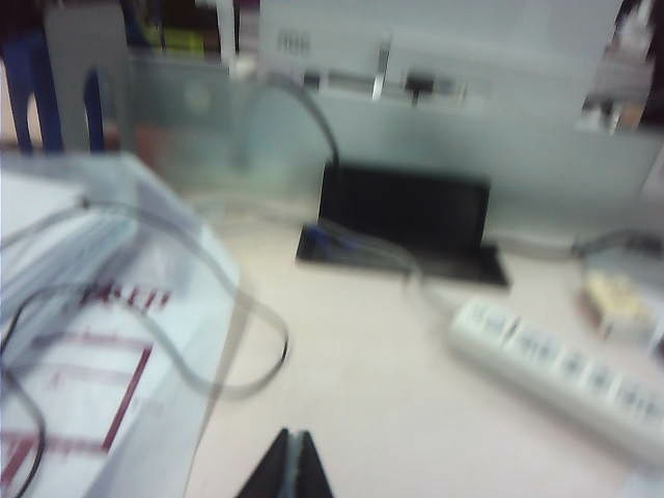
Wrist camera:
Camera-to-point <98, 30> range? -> 52.6 cm.
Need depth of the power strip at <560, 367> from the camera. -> 40.5 cm.
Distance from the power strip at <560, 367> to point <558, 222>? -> 33.0 cm.
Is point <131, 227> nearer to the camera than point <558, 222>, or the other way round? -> Point <131, 227>.
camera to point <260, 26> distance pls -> 79.8 cm.
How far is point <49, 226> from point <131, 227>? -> 7.6 cm.
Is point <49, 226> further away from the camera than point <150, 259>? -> Nope.
